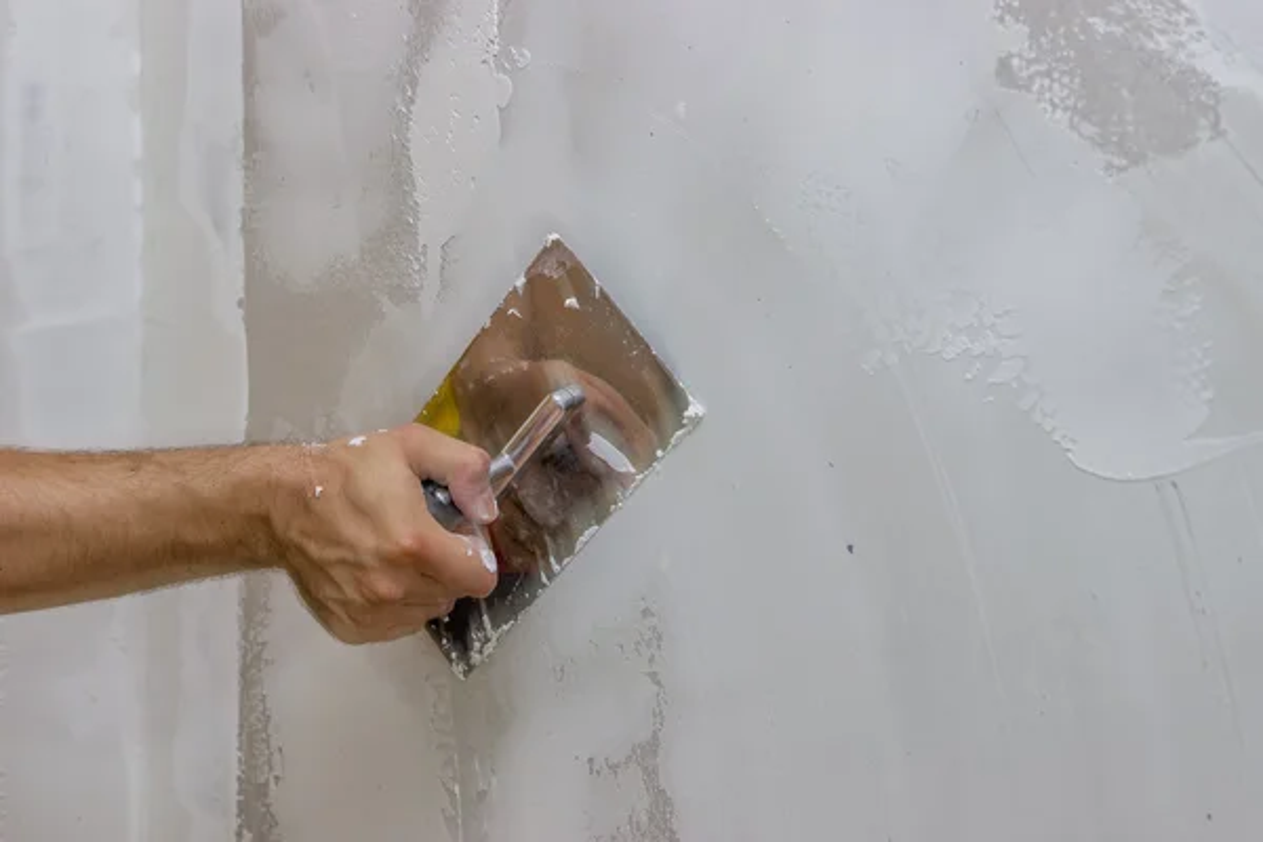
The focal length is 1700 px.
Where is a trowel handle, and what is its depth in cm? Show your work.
Pixel: (510, 453)
Endpoints: (434, 518), (582, 390)
Size in pixels = sqrt((582 - 434)^2 + (518 - 390)^2) = 196 px
True size: about 10.3 cm
Depth = focal length * true size / size in pixels = 1700 * 10.3 / 196 = 89.3 cm
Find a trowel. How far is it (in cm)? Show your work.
Pixel: (548, 432)
Endpoints: (464, 676), (594, 281)
Size in pixels = sqrt((594 - 464)^2 + (676 - 281)^2) = 416 px
True size: about 22.4 cm
Depth = focal length * true size / size in pixels = 1700 * 22.4 / 416 = 91.5 cm
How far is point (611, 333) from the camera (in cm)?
89.5
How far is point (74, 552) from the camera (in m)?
0.840
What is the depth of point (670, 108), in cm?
84.5
